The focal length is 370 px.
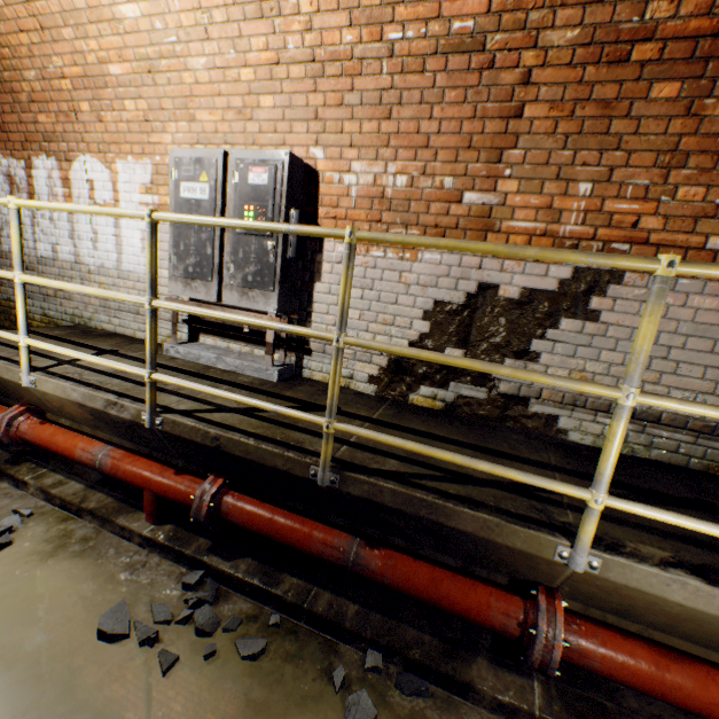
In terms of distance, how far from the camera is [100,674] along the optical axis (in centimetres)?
179

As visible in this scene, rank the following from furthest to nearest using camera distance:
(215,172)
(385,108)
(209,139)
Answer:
1. (209,139)
2. (215,172)
3. (385,108)

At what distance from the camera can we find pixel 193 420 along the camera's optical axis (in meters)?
2.36

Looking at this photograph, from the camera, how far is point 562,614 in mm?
1736

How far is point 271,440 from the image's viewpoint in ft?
7.29

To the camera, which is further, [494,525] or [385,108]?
[385,108]

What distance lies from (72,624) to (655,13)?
4.68 metres

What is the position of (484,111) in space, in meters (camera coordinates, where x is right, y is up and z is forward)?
(0.88, 1.74, 2.56)

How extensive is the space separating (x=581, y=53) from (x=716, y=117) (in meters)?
0.87

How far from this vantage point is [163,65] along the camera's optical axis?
323cm

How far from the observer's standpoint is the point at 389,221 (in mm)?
3012

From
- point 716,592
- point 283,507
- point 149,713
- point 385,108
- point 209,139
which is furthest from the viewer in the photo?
point 209,139

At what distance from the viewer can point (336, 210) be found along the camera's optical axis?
314 cm

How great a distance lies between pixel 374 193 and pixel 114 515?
3149 millimetres

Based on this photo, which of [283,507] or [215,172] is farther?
[215,172]

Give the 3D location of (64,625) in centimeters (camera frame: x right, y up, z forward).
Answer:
(-159, -143, 199)

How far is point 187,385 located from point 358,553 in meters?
1.40

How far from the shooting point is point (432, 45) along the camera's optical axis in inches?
97.7

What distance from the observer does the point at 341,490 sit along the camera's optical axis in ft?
6.61

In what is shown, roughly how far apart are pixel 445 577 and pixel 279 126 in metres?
3.54

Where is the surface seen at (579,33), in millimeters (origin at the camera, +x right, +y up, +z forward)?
(1331, 1971, 2204)

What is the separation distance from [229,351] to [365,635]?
2681mm

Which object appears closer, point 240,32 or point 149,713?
point 149,713
